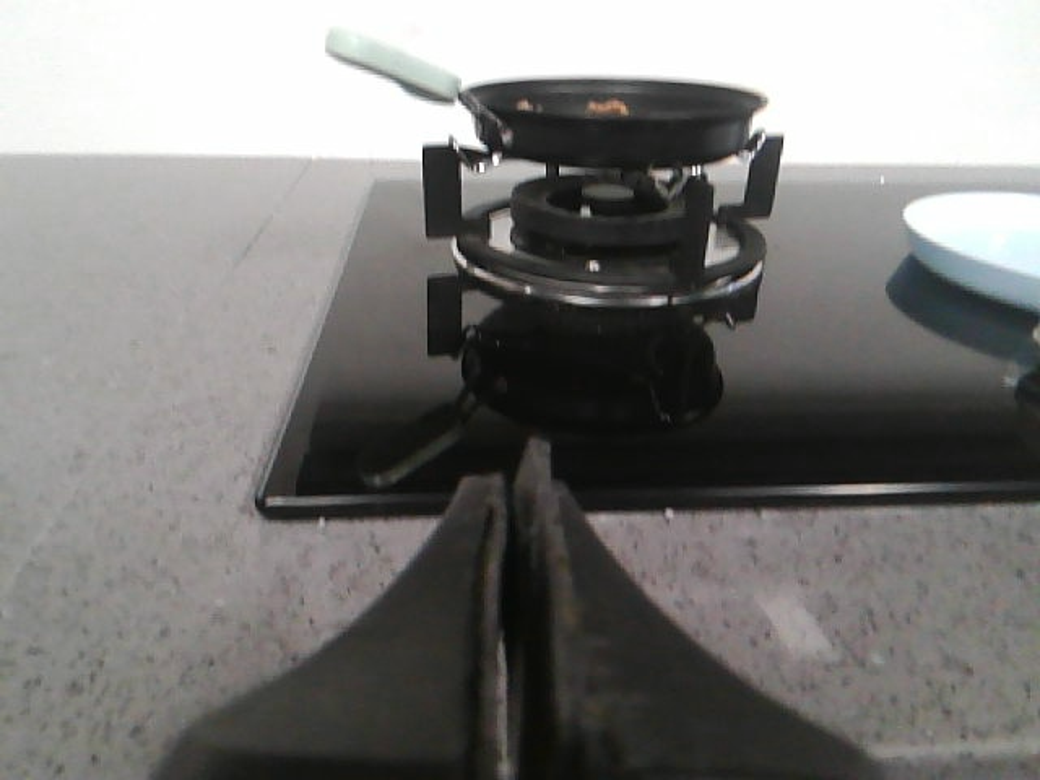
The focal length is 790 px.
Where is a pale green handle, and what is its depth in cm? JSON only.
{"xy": [420, 77], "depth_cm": 36.1}
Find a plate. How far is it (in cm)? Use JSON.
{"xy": [977, 239], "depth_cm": 49.1}
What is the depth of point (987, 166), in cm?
74.7
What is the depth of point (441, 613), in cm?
7.8
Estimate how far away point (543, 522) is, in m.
0.103
